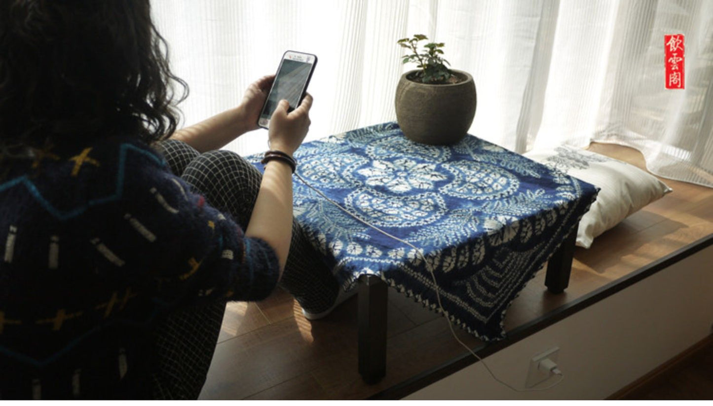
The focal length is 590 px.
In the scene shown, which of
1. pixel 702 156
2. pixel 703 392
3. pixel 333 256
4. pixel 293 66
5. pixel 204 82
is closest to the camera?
pixel 333 256

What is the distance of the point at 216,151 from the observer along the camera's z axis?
2.81ft

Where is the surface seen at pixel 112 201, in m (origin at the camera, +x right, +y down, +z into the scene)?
(-0.22, 0.00, 0.53)

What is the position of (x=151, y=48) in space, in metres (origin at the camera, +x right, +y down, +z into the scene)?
(-0.21, -0.16, 0.61)

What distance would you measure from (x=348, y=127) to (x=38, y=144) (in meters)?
0.98

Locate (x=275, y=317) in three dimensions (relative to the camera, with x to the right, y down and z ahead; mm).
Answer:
(-159, 226, 1162)

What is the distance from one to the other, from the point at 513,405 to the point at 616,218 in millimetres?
615

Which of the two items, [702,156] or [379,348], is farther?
[702,156]

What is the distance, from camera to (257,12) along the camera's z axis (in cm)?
128

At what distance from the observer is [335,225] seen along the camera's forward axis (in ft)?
3.13

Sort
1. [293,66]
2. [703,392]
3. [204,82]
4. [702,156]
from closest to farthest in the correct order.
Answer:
[293,66] → [204,82] → [703,392] → [702,156]

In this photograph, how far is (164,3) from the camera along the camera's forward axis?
1146mm

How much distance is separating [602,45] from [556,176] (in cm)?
98

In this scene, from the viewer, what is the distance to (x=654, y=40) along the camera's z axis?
1.89 m

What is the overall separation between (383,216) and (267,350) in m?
0.33

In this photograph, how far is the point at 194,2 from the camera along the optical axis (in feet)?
3.87

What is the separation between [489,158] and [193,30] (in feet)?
2.15

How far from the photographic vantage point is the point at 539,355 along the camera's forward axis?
1192 mm

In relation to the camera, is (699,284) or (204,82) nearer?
(204,82)

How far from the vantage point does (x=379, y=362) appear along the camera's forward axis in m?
0.95

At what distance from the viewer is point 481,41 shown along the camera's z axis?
5.32ft

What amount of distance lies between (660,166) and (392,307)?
1155mm

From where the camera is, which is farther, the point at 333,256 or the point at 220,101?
the point at 220,101
